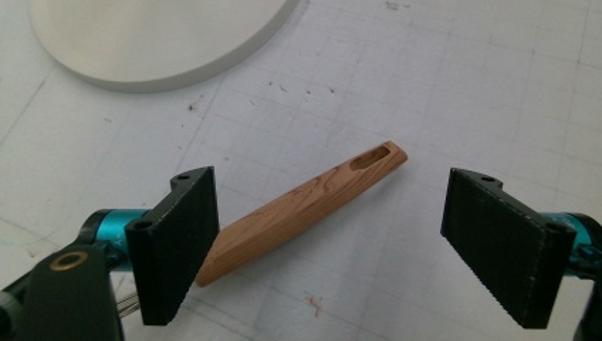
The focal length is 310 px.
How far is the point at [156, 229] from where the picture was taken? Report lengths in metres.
It's 0.068m away.
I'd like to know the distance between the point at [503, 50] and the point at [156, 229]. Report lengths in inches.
~8.3in
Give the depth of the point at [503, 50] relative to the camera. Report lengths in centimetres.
It's 18.4cm away.
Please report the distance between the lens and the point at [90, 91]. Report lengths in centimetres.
The depth is 20.6cm.
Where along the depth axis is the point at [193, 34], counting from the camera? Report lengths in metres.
Looks like 0.198m.
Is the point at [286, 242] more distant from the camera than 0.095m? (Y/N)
Y
